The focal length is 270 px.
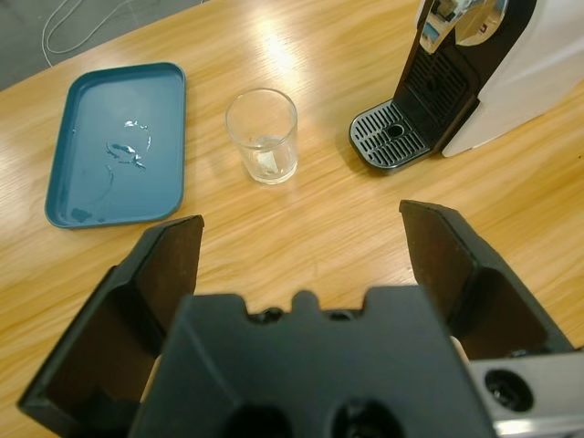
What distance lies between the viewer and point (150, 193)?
1.111ft

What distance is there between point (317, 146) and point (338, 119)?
50mm

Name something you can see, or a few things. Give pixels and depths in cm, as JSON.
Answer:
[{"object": "tumbler", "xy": [262, 137], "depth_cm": 35.4}]

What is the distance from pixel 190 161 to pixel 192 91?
0.112 meters

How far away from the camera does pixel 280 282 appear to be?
0.305 metres

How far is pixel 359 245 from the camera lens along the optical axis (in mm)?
314

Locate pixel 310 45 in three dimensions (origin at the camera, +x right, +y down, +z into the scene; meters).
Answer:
(0.019, -0.283, 0.400)

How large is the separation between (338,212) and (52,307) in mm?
347

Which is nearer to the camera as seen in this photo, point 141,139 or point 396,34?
point 141,139

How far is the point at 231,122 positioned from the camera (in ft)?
0.928

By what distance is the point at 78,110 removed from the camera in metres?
0.378

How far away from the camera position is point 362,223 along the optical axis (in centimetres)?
32.1

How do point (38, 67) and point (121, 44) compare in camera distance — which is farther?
point (38, 67)

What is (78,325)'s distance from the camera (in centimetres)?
6.2

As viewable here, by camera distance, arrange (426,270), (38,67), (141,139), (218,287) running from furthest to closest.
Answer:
(38,67) → (141,139) → (218,287) → (426,270)

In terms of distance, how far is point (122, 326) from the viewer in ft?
0.244

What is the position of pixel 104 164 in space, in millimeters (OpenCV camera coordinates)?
(-253, -94, 353)

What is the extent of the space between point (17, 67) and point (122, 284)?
2190 mm
